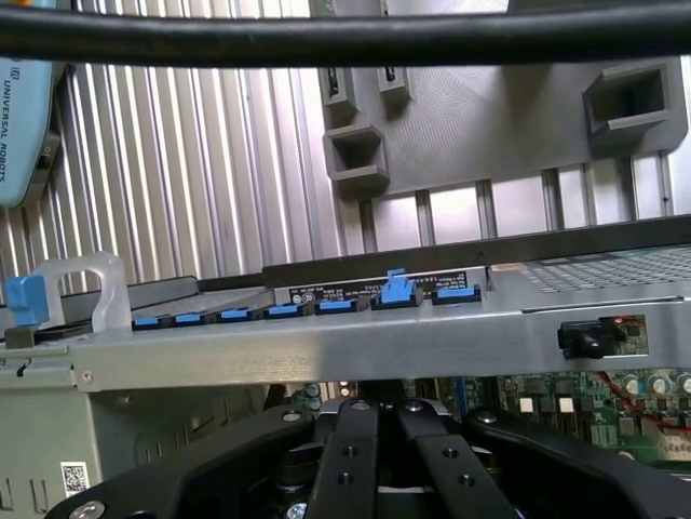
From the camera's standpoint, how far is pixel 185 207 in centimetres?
34.0

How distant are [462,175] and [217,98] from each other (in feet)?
0.635

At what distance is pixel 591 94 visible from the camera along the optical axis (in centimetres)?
23.8

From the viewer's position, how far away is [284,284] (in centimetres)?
30.0

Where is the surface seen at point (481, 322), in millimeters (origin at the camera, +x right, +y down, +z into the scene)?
(36, 15, 113)

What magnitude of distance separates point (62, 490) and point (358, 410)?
0.137m

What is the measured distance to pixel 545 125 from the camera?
0.846 feet

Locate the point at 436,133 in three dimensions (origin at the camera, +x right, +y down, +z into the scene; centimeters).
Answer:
(6.0, -8.5, 27.6)

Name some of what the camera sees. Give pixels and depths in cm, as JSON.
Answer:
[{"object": "blue clips", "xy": [397, 290], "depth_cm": 15.0}]

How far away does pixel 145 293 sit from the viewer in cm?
28.6

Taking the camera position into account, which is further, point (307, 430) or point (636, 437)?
point (636, 437)

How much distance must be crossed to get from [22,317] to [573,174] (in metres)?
0.296

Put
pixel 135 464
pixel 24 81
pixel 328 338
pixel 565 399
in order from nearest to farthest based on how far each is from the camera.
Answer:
1. pixel 328 338
2. pixel 135 464
3. pixel 565 399
4. pixel 24 81

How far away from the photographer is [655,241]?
230 mm

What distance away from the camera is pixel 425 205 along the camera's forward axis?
286 millimetres

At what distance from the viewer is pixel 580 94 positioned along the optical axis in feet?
0.820

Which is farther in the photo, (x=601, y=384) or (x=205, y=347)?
(x=601, y=384)
